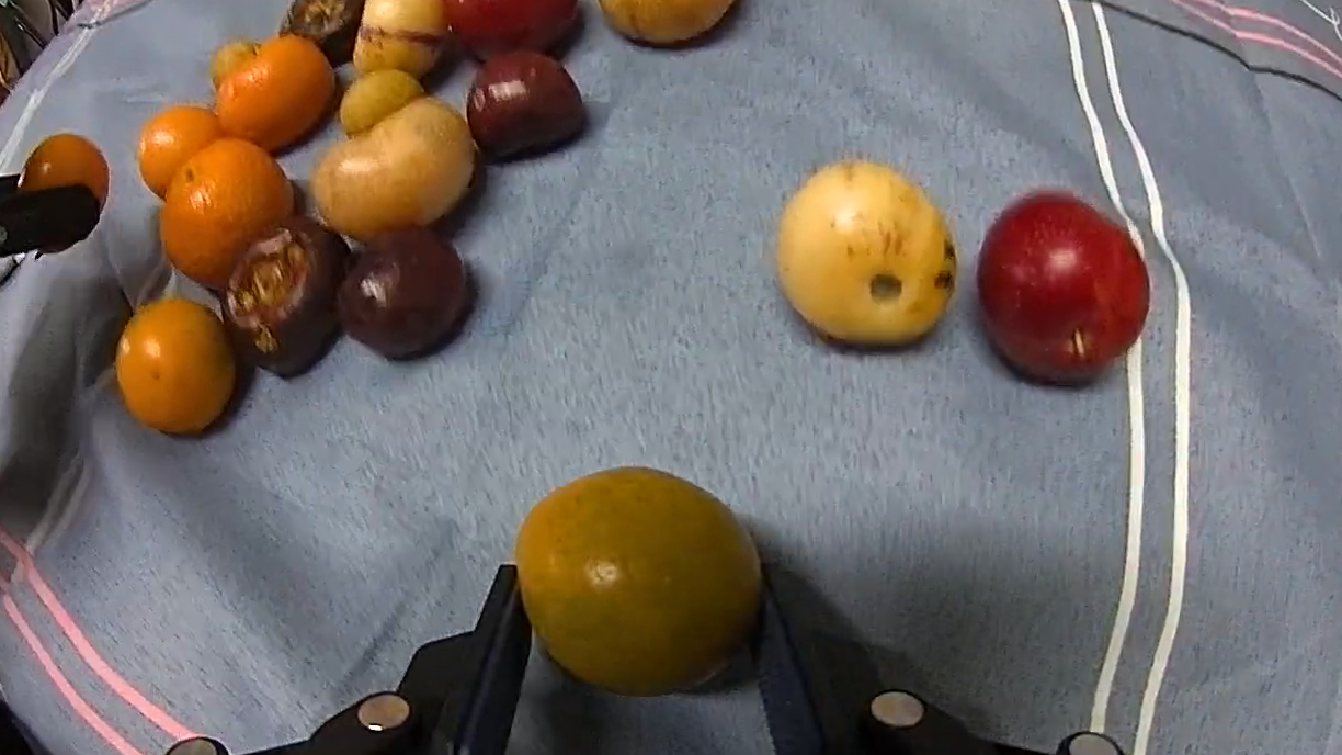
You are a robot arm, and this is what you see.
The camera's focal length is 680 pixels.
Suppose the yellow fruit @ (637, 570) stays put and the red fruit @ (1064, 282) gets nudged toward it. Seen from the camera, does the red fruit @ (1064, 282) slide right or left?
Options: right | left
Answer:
left
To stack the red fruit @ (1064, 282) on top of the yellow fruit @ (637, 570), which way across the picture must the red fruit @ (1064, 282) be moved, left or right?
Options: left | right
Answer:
left
